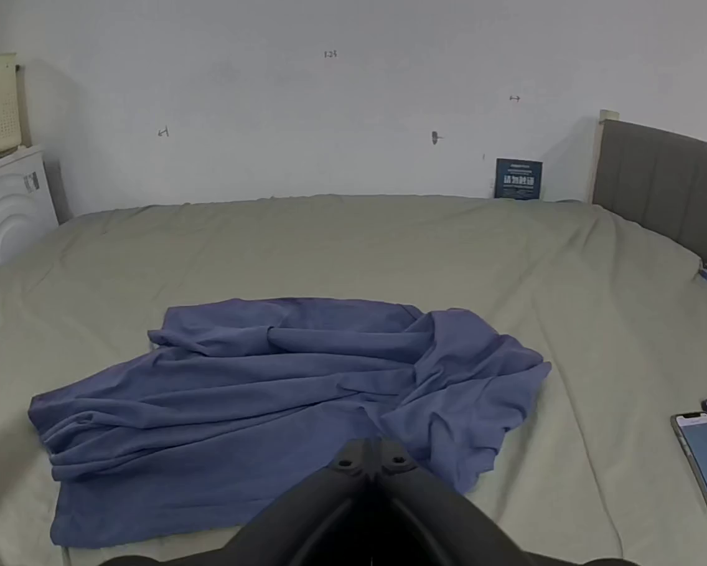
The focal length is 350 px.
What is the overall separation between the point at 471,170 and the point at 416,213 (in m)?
0.391

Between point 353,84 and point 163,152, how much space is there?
2.417ft

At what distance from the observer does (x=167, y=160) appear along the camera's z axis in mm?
1176

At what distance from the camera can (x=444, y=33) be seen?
92.5 centimetres

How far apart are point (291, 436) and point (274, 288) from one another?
304 millimetres

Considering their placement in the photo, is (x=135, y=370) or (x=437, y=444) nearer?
(x=437, y=444)

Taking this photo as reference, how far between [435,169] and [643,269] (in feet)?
2.478

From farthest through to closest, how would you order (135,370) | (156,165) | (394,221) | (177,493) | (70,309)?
1. (156,165)
2. (394,221)
3. (70,309)
4. (135,370)
5. (177,493)

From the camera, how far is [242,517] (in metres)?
0.240

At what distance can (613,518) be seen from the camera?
0.679 ft

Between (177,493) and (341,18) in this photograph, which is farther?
(341,18)

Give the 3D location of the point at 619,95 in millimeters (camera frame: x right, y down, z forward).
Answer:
(954, -697, 924)

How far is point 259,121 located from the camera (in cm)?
110.0

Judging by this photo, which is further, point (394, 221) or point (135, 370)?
point (394, 221)

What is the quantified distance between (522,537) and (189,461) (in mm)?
302

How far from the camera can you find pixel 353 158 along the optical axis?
1144mm

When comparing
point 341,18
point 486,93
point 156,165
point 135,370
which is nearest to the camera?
point 135,370

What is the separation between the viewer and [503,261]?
62.7 cm

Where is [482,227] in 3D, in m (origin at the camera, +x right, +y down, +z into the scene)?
(0.302, -0.132, 0.788)

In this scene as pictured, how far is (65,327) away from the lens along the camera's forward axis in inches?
19.08

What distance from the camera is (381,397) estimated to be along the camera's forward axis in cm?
34.7

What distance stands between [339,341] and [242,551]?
350 mm

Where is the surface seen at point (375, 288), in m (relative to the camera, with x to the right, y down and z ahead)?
(0.035, 0.009, 0.564)
